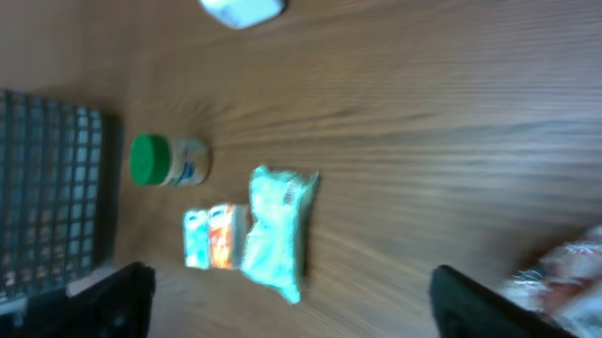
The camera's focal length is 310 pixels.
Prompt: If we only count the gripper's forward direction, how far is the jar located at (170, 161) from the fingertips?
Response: 27.3 cm

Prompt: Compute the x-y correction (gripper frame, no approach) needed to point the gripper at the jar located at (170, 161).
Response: 16.0 cm to the left, 7.8 cm down

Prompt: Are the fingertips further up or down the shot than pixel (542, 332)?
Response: up

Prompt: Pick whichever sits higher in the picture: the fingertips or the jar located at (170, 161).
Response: the jar located at (170, 161)

